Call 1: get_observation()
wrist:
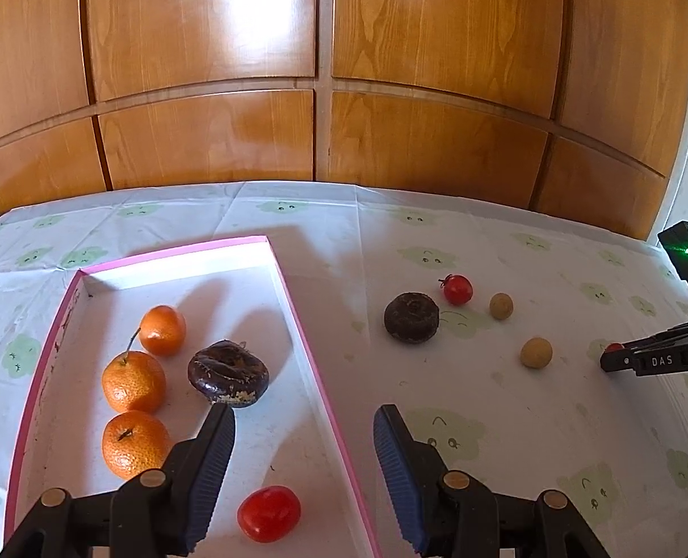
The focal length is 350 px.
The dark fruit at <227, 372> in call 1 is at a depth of 17.7 cm.
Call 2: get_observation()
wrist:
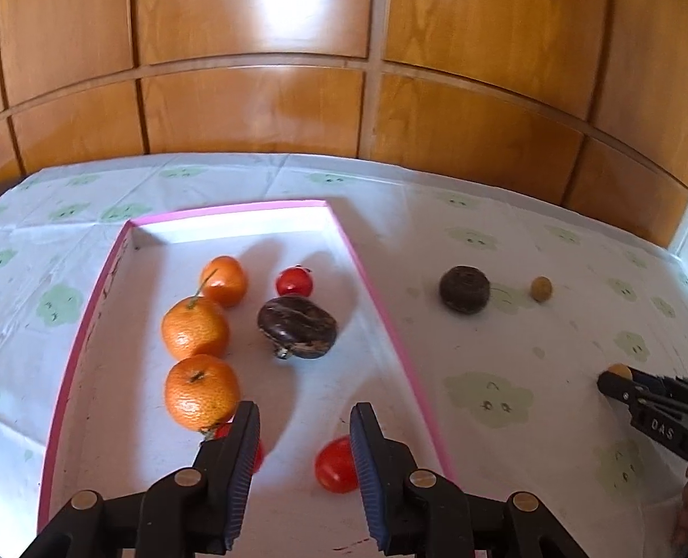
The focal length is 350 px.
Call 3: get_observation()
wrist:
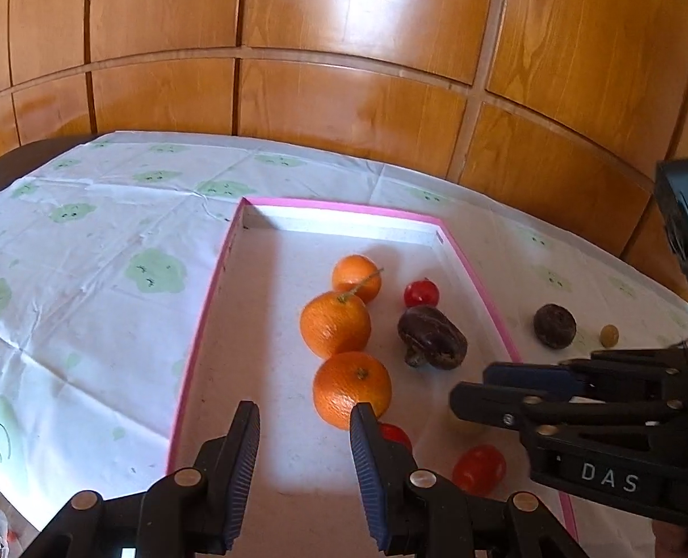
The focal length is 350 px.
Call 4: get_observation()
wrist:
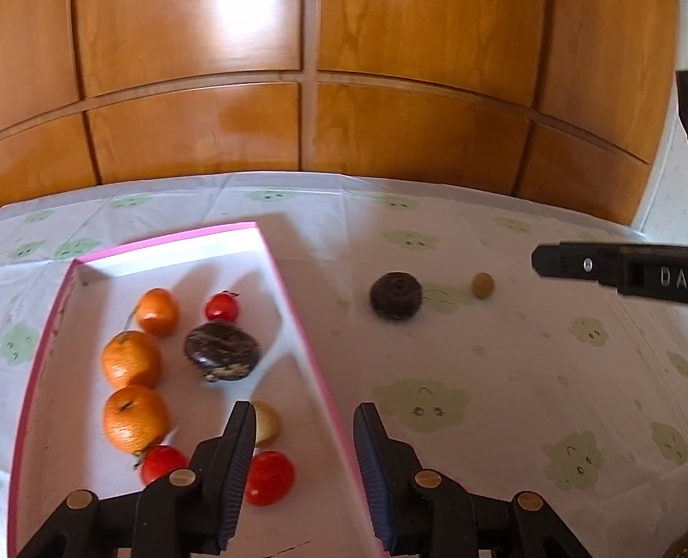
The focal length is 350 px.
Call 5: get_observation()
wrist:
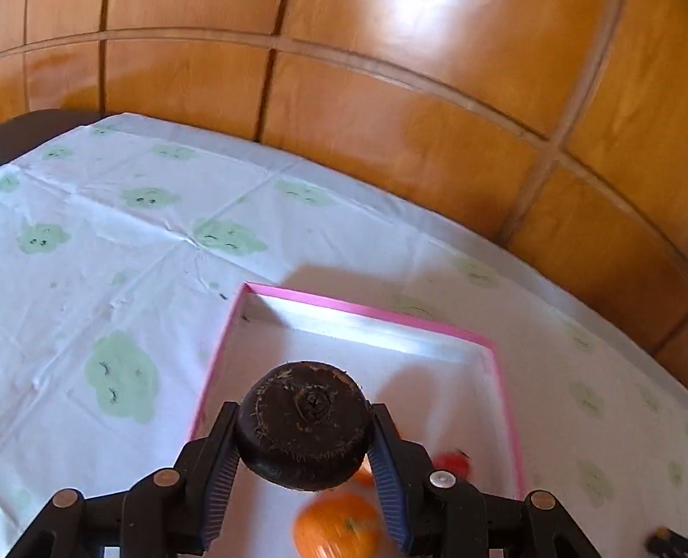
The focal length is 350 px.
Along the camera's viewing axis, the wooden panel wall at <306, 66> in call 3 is 47.7 cm out.
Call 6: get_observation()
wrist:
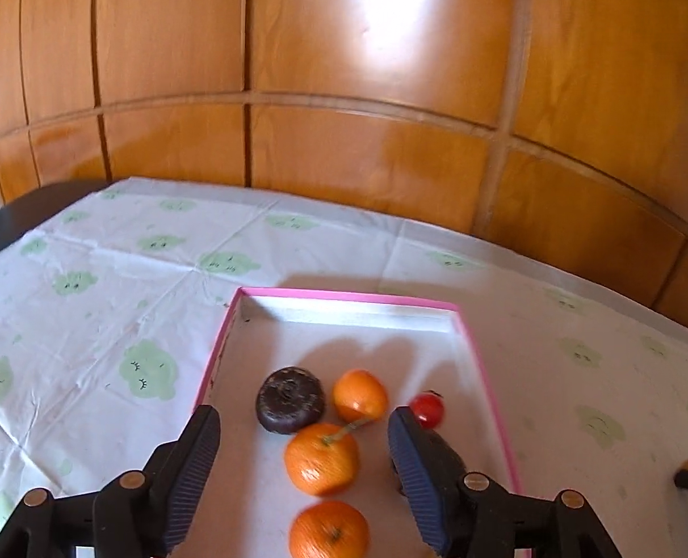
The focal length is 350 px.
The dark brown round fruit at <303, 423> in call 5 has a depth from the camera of 9.2 cm.
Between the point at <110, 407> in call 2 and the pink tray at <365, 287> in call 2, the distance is 17.7 cm.
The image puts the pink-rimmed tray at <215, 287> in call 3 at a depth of 20.1 cm.
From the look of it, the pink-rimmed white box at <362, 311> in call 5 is 22.8 cm from the camera.
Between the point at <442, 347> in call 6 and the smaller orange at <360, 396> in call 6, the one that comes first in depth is the smaller orange at <360, 396> in call 6.
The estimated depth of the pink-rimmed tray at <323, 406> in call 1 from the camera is 17.3 cm.
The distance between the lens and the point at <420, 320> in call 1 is 25.3 cm.
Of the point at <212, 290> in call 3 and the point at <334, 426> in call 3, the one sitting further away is the point at <212, 290> in call 3.
